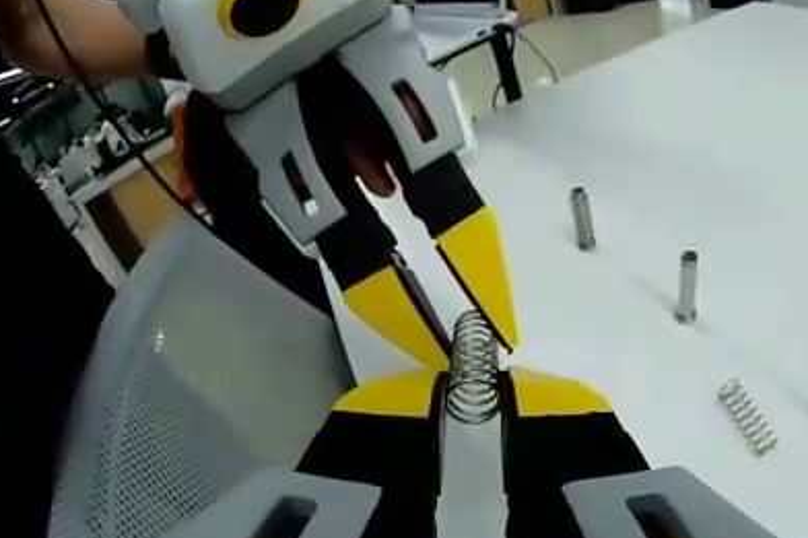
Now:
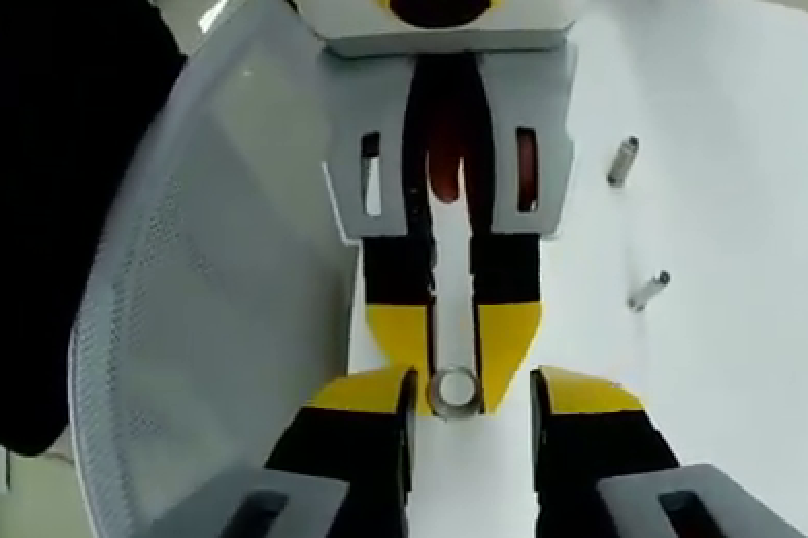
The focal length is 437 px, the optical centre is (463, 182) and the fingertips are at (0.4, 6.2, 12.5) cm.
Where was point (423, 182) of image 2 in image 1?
[352, 182]
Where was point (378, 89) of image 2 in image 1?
[276, 119]
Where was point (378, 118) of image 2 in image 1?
[286, 140]
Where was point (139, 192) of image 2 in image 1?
[95, 419]
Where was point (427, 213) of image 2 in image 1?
[369, 206]
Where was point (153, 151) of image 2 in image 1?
[101, 376]
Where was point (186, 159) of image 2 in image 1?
[141, 385]
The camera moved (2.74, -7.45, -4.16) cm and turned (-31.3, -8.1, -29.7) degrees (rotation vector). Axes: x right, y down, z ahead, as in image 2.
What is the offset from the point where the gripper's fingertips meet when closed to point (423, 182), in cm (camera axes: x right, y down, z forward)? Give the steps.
Same point in image 1: (352, 182)
Lens distortion: small
With the camera's turn undone = (352, 182) rotated by (31.3, 8.1, 29.7) degrees = (486, -121)
Parallax in y = -121 − 182 = -303 px
Pixels from centre = -121 − 182 = -303 px
Depth = (focal length × move down − pixels from centre × move ahead) / parallax = (437 × (-7.45) − (-303) × (-4.16)) / (-303) = (-3255.65 − 1260.48) / (-303) = -4516.13 / (-303) = 14.9 cm
Right of the camera = (x − centre x) × depth / focal length = (423 − 463) × 14.9 / 437 = -1.4 cm
Down from the camera = (y − centre y) × depth / focal length = (182 − 182) × 14.9 / 437 = 0.0 cm
Offset = (right, down, depth) − fingertips = (-1.4, 0.0, 14.9) − (0.4, 6.2, 12.5) = (-1.8, -6.2, 2.4) cm
Would closing now pinch that exact spot? no
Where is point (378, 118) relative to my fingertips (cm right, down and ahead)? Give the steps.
Same point in image 1: (286, 140)
Lens distortion: small
With the camera's turn undone = (286, 140) rotated by (31.3, 8.1, 29.7) degrees = (438, -222)
Parallax in y = -222 − 118 = -340 px
Pixels from centre = -222 − 182 = -404 px
Depth = (focal length × move down − pixels from centre × move ahead) / parallax = (437 × (-7.45) − (-404) × (-4.16)) / (-340) = (-3255.65 − 1680.64) / (-340) = -4936.29 / (-340) = 14.5 cm
Right of the camera = (x − centre x) × depth / focal length = (378 − 463) × 14.5 / 437 = -2.8 cm
Down from the camera = (y − centre y) × depth / focal length = (118 − 182) × 14.5 / 437 = -2.1 cm
Offset = (right, down, depth) − fingertips = (-2.8, -2.1, 14.5) − (0.4, 6.2, 12.5) = (-3.2, -8.3, 2.0) cm
Would closing now pinch that exact spot? no
